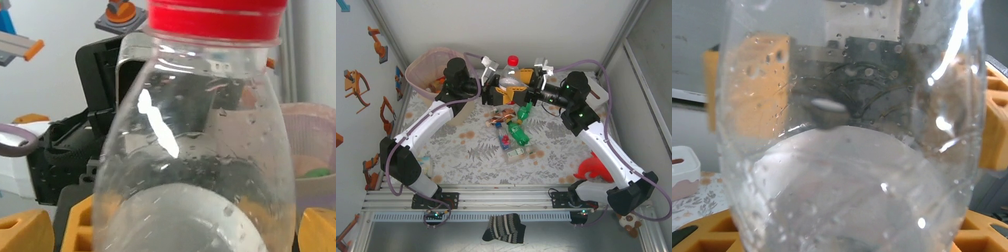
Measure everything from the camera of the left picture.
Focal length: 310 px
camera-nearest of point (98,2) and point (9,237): point (9,237)
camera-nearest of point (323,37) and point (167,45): point (167,45)
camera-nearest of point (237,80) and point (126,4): point (237,80)
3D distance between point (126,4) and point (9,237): 66.6 cm
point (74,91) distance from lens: 69.8 cm
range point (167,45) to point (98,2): 63.8 cm
